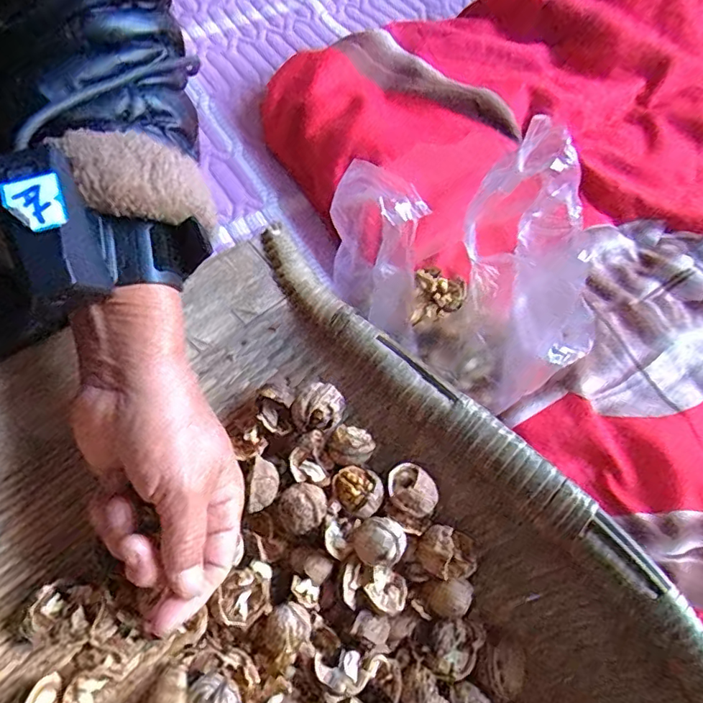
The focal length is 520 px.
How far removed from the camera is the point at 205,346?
0.335m

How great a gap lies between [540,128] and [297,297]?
0.182 meters

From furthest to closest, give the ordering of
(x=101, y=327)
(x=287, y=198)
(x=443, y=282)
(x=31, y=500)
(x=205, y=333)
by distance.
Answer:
(x=287, y=198)
(x=443, y=282)
(x=205, y=333)
(x=31, y=500)
(x=101, y=327)

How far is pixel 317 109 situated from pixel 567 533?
1.454 ft

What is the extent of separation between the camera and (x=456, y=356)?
419 mm

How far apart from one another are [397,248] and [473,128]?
26.5cm

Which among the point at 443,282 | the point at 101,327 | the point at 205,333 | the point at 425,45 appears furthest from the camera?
the point at 425,45

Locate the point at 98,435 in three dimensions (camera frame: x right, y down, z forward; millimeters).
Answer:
(-121, 40, 249)

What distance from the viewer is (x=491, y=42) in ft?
1.914

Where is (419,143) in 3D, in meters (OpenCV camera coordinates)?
(0.065, -0.199, 0.499)

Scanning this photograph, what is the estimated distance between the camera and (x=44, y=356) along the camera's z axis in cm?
29.6

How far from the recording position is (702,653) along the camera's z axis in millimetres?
287

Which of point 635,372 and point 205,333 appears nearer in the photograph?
point 205,333

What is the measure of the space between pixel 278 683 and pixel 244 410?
0.528 feet

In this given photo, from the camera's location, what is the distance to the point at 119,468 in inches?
10.35

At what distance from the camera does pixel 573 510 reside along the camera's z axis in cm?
31.4

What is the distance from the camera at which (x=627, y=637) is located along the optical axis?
1.022 feet

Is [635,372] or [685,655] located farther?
[635,372]

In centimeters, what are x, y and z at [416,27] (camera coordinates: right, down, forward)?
(7.2, -35.9, 58.0)

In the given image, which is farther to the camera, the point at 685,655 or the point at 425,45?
the point at 425,45

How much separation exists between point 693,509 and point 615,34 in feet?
1.744

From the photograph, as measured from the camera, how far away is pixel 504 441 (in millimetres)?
327

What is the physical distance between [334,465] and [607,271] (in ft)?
1.116
